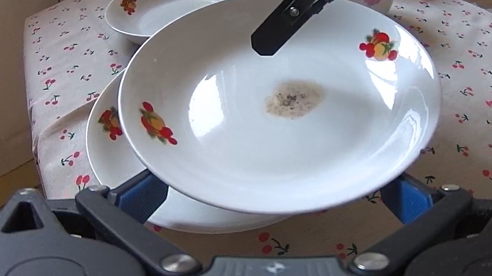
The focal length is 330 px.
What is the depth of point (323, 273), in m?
0.057
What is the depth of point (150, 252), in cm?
6.3
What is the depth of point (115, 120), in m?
0.211
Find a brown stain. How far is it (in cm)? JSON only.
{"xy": [292, 100], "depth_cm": 18.7}
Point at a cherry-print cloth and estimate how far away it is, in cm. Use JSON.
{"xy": [480, 54], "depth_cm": 32.2}
